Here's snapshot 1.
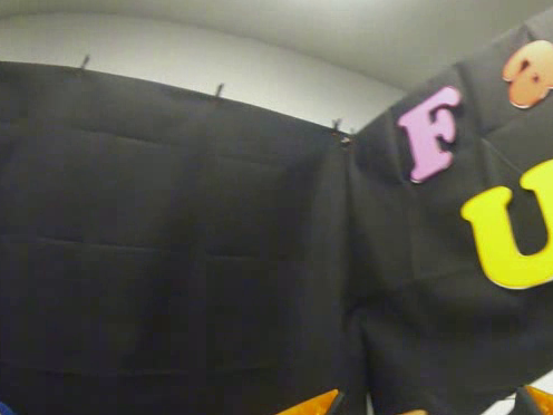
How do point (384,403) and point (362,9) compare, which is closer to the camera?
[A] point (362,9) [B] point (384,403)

B

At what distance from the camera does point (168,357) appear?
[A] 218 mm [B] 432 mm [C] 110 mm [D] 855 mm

D

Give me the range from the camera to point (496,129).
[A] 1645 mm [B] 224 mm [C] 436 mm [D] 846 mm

D

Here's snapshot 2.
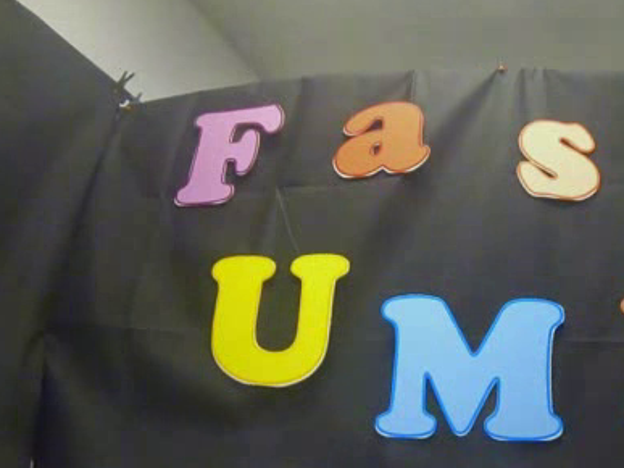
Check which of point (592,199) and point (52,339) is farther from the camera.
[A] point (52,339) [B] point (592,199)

A

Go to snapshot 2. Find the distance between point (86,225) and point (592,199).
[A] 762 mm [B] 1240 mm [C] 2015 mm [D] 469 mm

B

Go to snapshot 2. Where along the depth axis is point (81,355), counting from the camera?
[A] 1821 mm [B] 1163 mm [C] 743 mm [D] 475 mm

B

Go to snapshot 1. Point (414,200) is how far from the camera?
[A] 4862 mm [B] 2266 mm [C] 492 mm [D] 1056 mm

D

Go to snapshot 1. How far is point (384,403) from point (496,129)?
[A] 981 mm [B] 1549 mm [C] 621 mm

A

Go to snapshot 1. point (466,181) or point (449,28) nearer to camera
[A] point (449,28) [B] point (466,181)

B

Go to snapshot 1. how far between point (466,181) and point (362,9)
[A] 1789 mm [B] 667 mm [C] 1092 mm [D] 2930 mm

A

